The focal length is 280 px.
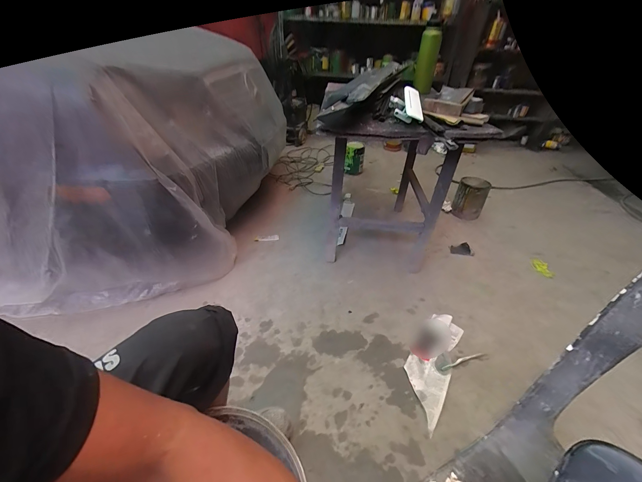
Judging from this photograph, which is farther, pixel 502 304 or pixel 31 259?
pixel 502 304

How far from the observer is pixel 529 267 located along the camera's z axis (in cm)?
136.4

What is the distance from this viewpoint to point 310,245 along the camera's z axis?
1409mm

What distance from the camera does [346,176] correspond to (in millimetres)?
2106

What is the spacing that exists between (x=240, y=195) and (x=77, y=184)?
0.592 meters

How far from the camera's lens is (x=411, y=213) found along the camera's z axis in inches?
70.36

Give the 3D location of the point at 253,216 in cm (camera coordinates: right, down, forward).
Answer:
(-37.4, -13.2, 156.1)

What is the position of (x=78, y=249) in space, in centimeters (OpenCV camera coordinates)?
(-78.7, 2.6, 91.8)

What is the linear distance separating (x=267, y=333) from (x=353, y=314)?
0.325 m

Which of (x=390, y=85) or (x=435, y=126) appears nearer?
(x=435, y=126)

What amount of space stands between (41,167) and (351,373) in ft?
3.696

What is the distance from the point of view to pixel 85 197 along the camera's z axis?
855 mm

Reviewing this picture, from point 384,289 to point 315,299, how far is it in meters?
0.297

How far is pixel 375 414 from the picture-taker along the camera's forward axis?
0.786 m

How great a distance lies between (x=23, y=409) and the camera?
18.6 centimetres

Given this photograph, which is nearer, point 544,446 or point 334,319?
point 544,446

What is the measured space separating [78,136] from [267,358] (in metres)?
0.874

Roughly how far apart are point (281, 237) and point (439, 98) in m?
0.918

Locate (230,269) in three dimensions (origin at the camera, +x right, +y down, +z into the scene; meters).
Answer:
(-0.391, 0.124, 1.221)

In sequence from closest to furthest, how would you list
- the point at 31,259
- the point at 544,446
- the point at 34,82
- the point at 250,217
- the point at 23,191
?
the point at 544,446 < the point at 34,82 < the point at 23,191 < the point at 31,259 < the point at 250,217

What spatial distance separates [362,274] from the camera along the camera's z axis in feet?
4.144

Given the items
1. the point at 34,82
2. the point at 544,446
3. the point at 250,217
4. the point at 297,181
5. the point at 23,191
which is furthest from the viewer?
the point at 297,181

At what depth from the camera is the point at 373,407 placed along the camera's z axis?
802 mm
